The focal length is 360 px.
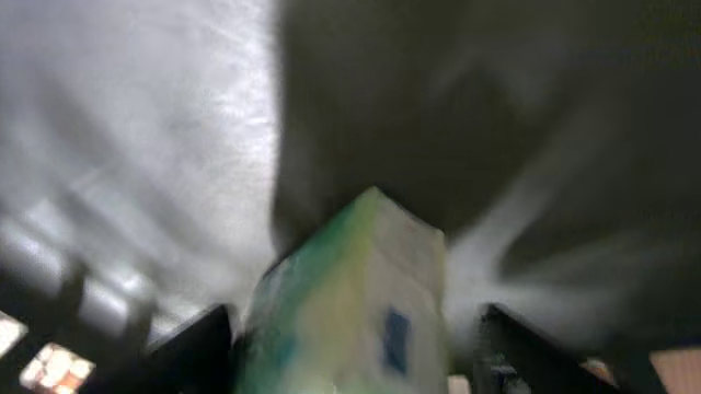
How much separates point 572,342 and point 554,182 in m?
0.058

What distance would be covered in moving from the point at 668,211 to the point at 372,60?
0.230ft

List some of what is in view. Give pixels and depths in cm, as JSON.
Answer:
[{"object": "carton", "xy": [366, 273], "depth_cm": 6.2}]

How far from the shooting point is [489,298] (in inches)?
3.87

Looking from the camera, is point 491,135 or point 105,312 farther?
point 105,312

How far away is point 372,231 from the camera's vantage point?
7.0 cm

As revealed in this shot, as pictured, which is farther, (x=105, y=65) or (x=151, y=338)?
(x=151, y=338)

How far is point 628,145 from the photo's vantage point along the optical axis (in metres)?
0.068

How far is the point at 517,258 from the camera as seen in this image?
0.290ft

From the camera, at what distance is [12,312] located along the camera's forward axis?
11.9 cm

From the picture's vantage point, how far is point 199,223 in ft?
0.326

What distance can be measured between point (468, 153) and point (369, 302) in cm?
3.7

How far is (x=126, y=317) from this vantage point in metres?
0.136

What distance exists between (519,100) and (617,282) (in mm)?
57

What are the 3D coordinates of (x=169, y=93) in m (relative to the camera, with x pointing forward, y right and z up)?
(0.076, -0.040, 0.022)

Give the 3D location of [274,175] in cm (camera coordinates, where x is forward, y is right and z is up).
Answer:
(8.5, -1.9, 0.5)

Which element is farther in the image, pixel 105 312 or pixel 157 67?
pixel 105 312

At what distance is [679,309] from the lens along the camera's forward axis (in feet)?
0.294
